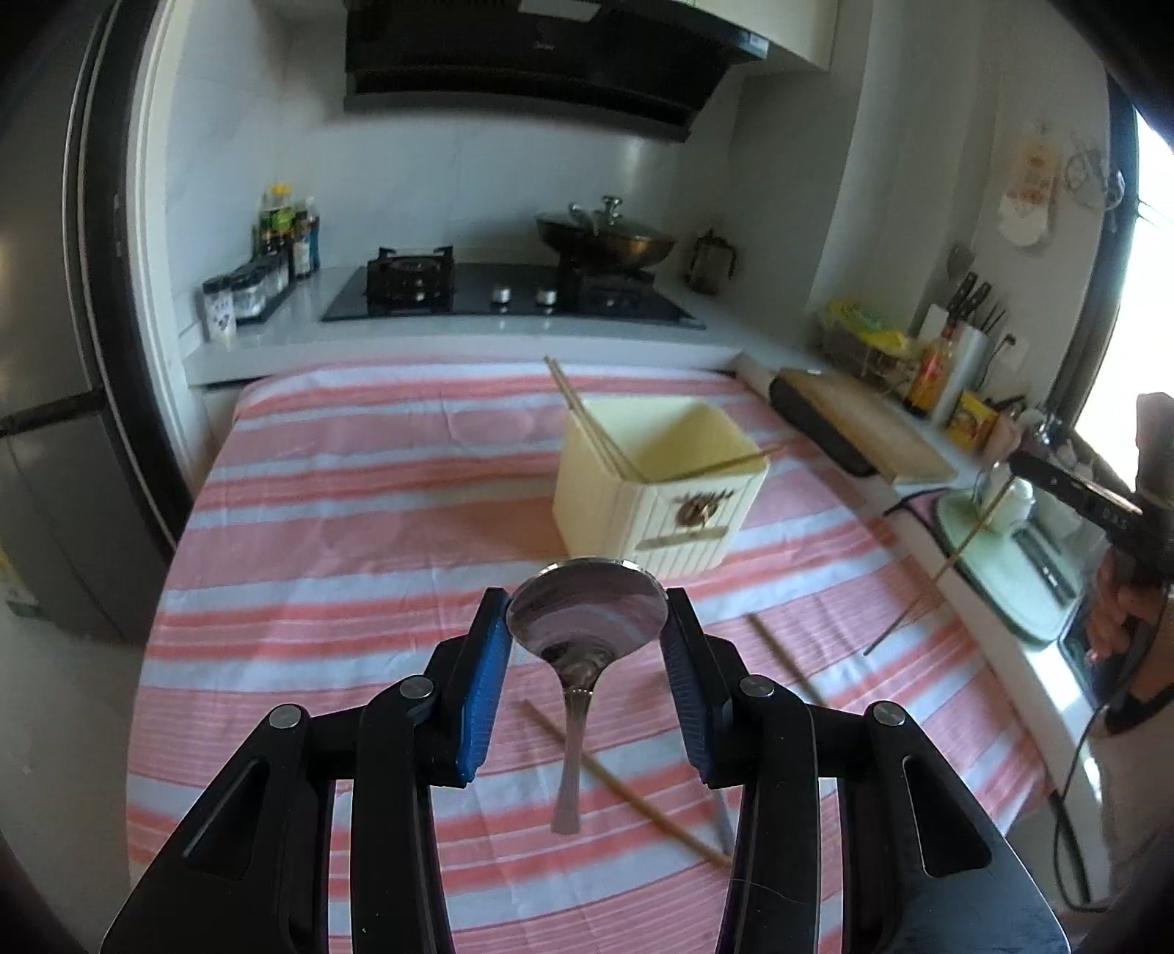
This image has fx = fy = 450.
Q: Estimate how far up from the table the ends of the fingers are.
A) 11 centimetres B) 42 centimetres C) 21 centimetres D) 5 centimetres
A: C
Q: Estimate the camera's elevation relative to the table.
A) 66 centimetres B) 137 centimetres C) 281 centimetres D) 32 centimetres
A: D
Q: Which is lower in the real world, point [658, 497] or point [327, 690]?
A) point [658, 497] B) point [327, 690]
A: B
